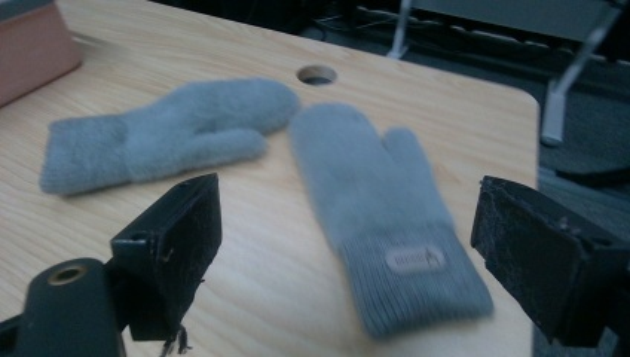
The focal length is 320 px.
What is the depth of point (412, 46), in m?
1.763
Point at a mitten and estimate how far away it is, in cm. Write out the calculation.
Location: (381, 211)
Edge pixels: (329, 241), (439, 193)
Size in pixels = sqrt((439 - 329)**2 + (241 - 193)**2) = 120 px
Physical size ~ 9.1 cm
Depth = focal length * physical size / size in pixels = 320 * 9.1 / 120 = 24.3 cm
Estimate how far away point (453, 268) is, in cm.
19.5
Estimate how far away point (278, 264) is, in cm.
22.9
